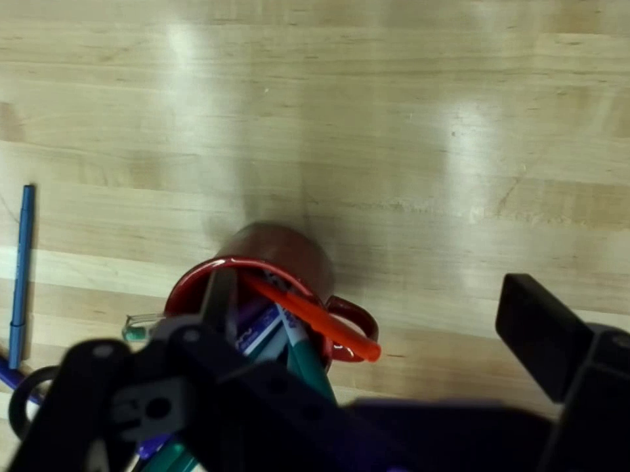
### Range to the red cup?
roughly 27.6 centimetres

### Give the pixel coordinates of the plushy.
not in this picture

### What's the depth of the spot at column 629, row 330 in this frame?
roughly 30.8 centimetres

